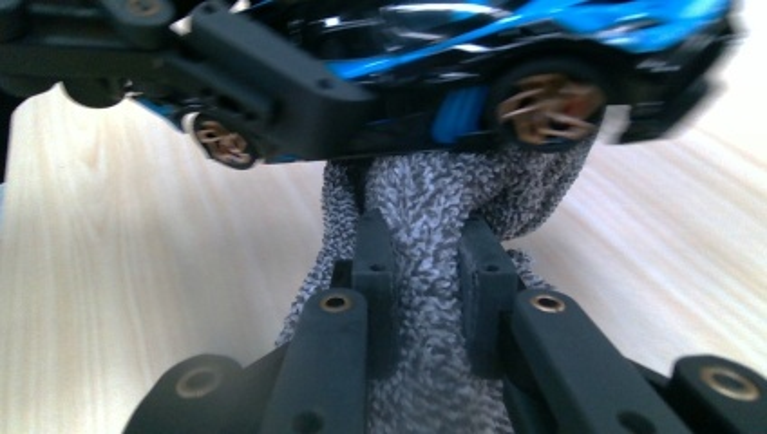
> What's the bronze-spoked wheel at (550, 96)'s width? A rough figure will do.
~0.02 m
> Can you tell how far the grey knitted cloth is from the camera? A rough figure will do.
~0.10 m
